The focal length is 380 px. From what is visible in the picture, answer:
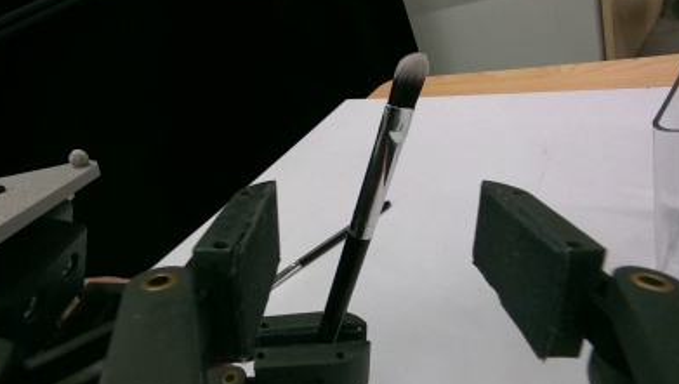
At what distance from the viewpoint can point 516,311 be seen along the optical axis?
0.272 ft

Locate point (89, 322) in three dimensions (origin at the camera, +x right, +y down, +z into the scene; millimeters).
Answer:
(-90, 47, 136)

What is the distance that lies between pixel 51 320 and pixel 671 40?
1.874 metres

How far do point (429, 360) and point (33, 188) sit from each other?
0.211 m

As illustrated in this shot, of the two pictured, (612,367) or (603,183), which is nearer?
(612,367)

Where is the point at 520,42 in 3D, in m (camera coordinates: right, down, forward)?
(0.676, -0.559, 1.386)

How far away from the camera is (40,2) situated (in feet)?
3.024

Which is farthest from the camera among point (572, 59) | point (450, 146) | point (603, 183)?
point (572, 59)

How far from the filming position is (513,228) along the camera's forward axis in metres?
0.081

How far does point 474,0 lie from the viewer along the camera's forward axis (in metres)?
1.394

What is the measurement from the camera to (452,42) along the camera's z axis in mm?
1565

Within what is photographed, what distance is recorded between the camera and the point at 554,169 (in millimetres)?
299

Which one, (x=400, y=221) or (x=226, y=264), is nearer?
(x=226, y=264)

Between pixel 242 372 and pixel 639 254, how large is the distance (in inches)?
8.98

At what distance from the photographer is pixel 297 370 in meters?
0.124

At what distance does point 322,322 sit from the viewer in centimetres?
13.3

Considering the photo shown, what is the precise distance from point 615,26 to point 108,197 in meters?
1.662
